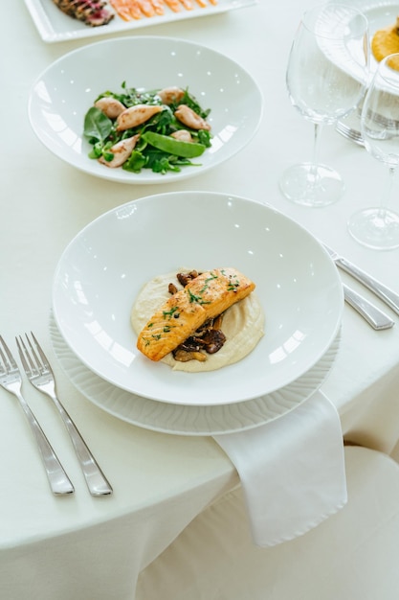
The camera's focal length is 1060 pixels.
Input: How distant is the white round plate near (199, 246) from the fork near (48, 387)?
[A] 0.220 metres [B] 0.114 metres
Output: [A]
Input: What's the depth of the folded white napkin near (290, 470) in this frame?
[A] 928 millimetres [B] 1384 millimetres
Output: [A]
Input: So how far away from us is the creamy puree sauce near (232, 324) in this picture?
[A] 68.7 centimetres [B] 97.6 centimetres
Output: [B]
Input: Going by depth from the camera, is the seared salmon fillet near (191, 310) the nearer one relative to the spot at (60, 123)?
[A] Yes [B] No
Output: [A]
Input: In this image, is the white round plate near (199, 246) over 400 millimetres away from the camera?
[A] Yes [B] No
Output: [A]
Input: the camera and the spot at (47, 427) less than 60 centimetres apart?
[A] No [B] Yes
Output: [A]
